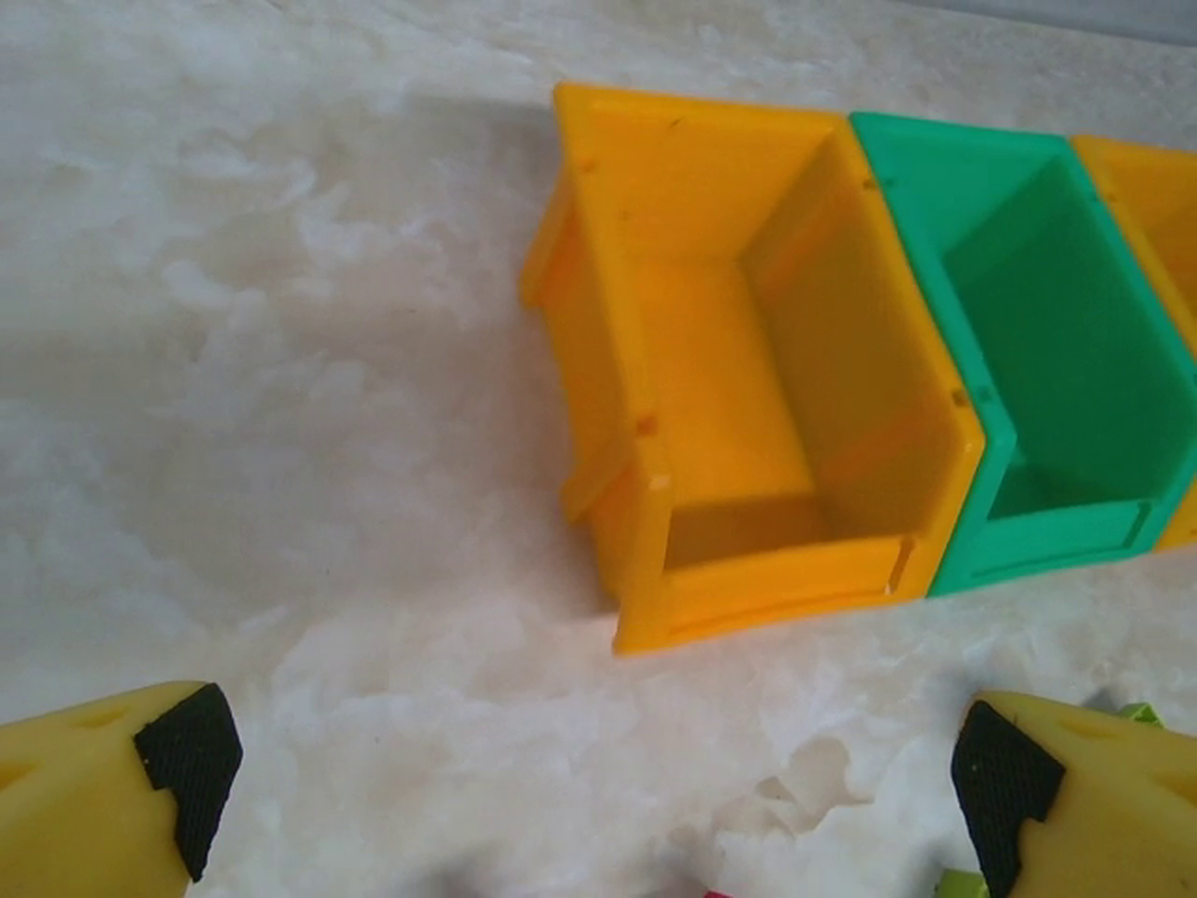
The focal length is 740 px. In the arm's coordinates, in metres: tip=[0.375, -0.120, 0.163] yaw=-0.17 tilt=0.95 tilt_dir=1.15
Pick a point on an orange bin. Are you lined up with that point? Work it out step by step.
Orange bin: at (778, 440)
Where the gripper would land if lowered straight down: (428, 774)
Offset right in the picture ~ 0.130 m
Offset up in the picture ~ 0.130 m
Picture right, in the arm's axes = (cos(yaw), sin(yaw)) = (cos(-0.17), sin(-0.17)) = (0.986, -0.169)
Picture up, in the arm's axes = (-sin(yaw), cos(yaw)) = (0.169, 0.986)
Move = offset right * picture right + offset up * picture up = 0.130 * (0.986, -0.169) + 0.130 * (0.169, 0.986) = (0.150, 0.106) m
Goal = tip + move = (0.375, -0.120) + (0.150, 0.106) = (0.525, -0.014) m
Length of the move = sqrt(0.150**2 + 0.106**2) = 0.184 m
Lined up (within 0.02 m)? 0.184 >= 0.02, so no
